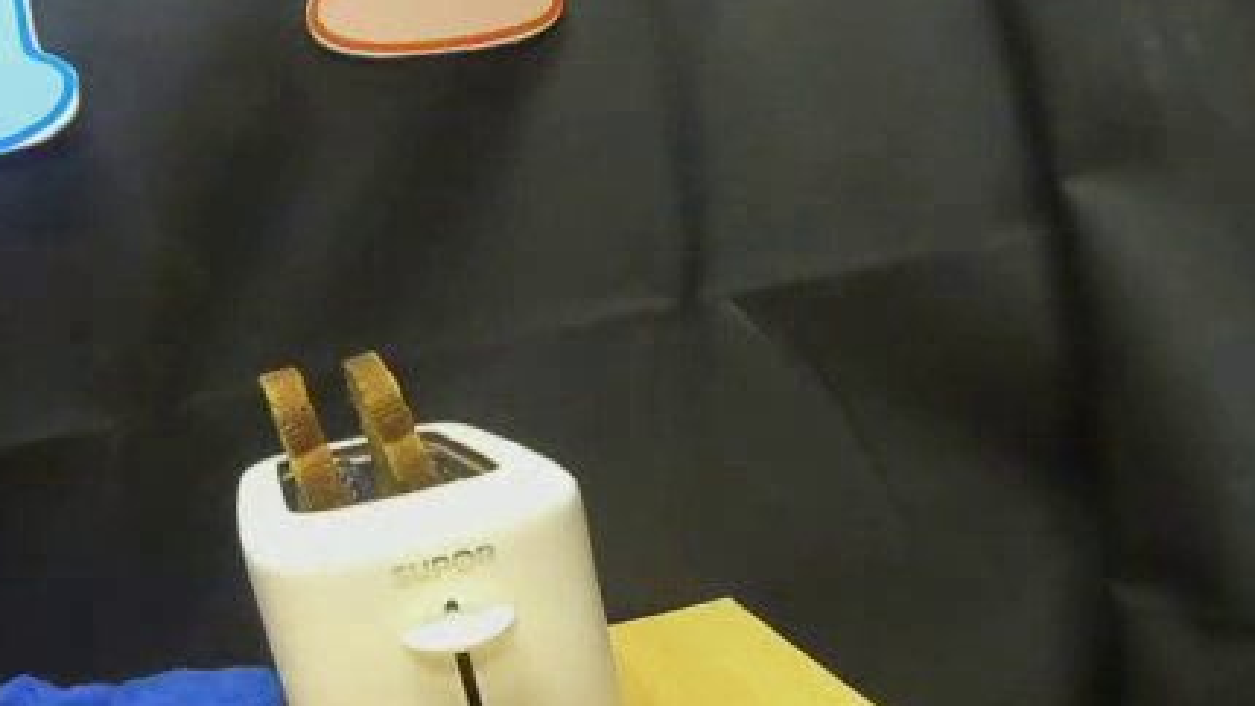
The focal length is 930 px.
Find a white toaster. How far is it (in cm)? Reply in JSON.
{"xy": [430, 596], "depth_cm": 29.2}
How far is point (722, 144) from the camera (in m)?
0.544
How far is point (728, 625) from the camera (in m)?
0.511
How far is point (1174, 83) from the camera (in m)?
0.365
